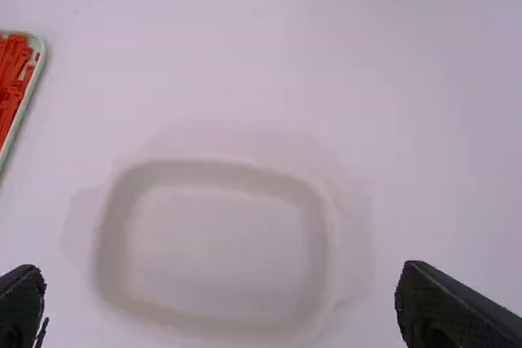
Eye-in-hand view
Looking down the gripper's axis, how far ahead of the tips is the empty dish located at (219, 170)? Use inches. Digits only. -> 9.0
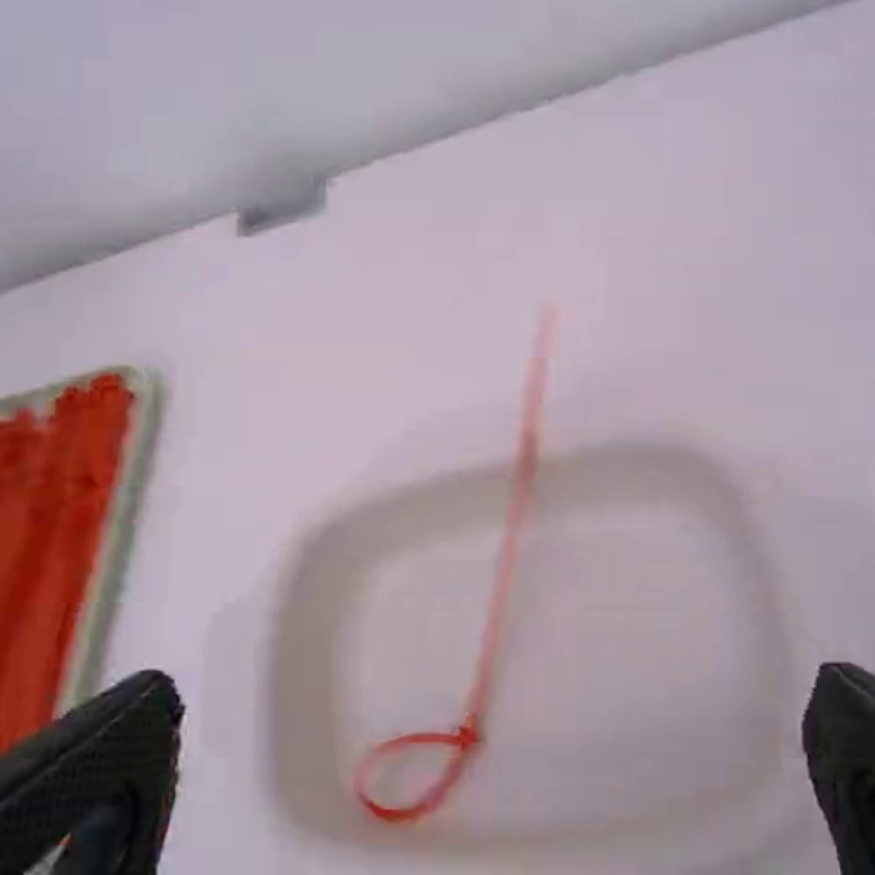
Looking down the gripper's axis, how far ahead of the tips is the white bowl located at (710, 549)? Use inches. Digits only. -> 5.8
